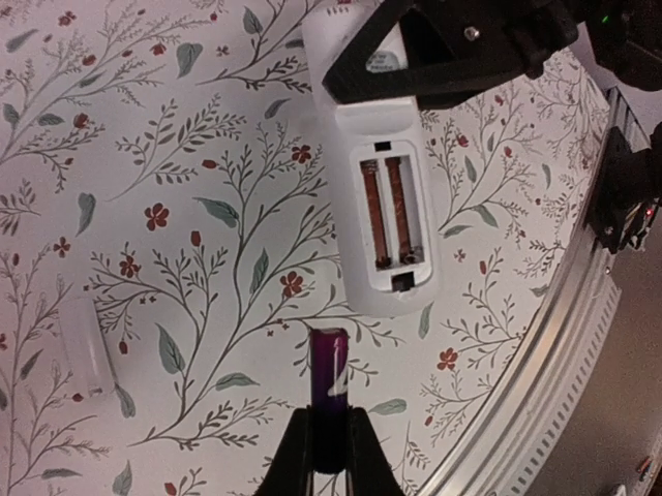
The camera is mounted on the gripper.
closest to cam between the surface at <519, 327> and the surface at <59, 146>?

surface at <59, 146>

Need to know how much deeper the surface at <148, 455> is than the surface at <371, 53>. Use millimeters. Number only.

55

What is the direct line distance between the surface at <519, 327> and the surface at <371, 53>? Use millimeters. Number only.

258

